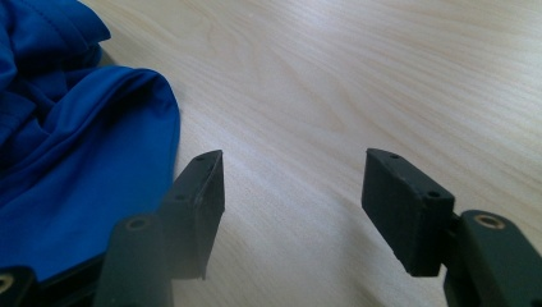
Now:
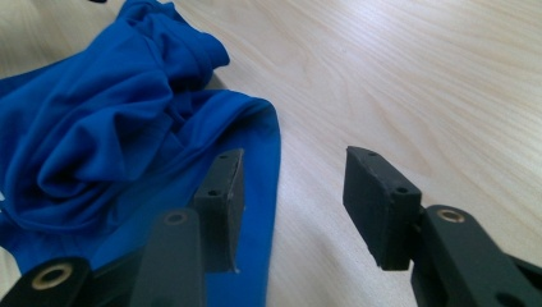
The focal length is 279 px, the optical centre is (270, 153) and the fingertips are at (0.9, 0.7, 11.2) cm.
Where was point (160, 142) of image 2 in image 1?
[11, 131]
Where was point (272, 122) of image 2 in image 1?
[167, 95]
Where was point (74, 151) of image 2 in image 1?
out of view
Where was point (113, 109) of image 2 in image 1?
out of view
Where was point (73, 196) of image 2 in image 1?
out of view
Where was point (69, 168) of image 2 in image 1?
out of view
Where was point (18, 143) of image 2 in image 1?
out of view
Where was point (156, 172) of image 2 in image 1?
[14, 167]
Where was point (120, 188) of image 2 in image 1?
out of view
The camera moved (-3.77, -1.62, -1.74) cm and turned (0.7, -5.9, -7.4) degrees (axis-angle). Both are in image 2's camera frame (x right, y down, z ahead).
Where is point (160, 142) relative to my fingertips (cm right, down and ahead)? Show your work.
Same point in image 1: (11, 131)
Lens distortion: small
Corrected for the turn = (11, 131) rotated by (-0.7, 5.9, 7.4) degrees = (64, 107)
Shift in x = 64 − 160 = -96 px
Pixels from centre = 64 − 270 = -206 px
Depth = (focal length × move right − pixels from centre × move ahead) / shift = (279 × (-3.77) − (-206) × (-1.74)) / (-96) = (-1051.83 − 358.44) / (-96) = -1410.27 / (-96) = 14.7 cm
Right of the camera = (x − centre x) × depth / focal length = (160 − 270) × 14.7 / 279 = -5.8 cm
Down from the camera = (y − centre y) × depth / focal length = (142 − 153) × 14.7 / 279 = -0.6 cm
Offset = (right, down, depth) − fingertips = (-5.8, -0.6, 14.7) − (0.9, 0.7, 11.2) = (-6.7, -1.3, 3.5) cm
Between the fingers? no
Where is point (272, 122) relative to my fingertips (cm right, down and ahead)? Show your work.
Same point in image 1: (167, 95)
Lens distortion: small
Corrected for the turn = (167, 95) rotated by (-0.7, 5.9, 7.4) degrees = (206, 90)
Shift in x = 206 − 272 = -66 px
Pixels from centre = 206 − 270 = -64 px
Depth = (focal length × move right − pixels from centre × move ahead) / shift = (279 × (-3.77) − (-64) × (-1.74)) / (-66) = (-1051.83 − 111.36) / (-66) = -1163.19 / (-66) = 17.6 cm
Right of the camera = (x − centre x) × depth / focal length = (272 − 270) × 17.6 / 279 = 0.1 cm
Down from the camera = (y − centre y) × depth / focal length = (122 − 153) × 17.6 / 279 = -2.0 cm
Offset = (right, down, depth) − fingertips = (0.1, -2.0, 17.6) − (0.9, 0.7, 11.2) = (-0.8, -2.7, 6.4) cm
Between the fingers? no
